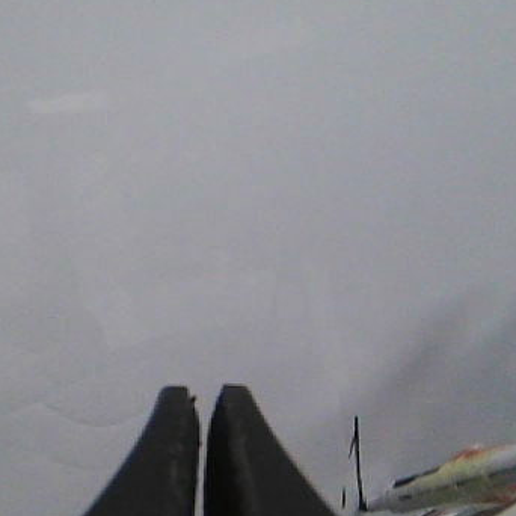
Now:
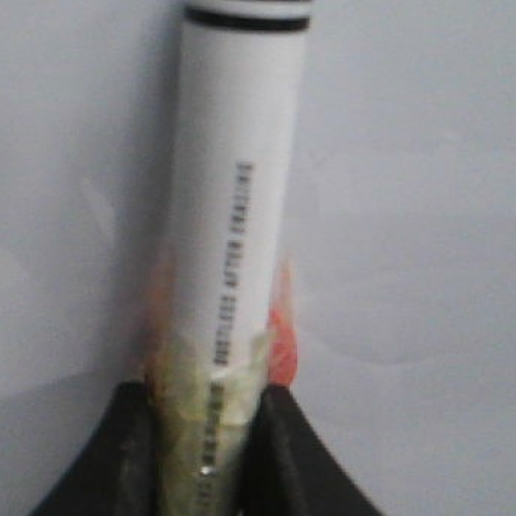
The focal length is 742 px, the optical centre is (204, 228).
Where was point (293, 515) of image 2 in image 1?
on the gripper
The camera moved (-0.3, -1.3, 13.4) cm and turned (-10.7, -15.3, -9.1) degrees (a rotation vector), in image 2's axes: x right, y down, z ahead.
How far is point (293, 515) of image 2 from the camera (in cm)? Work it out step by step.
Same point in image 1: it moves with the camera, so can't triangulate
Depth by eye ~ 7.9 cm
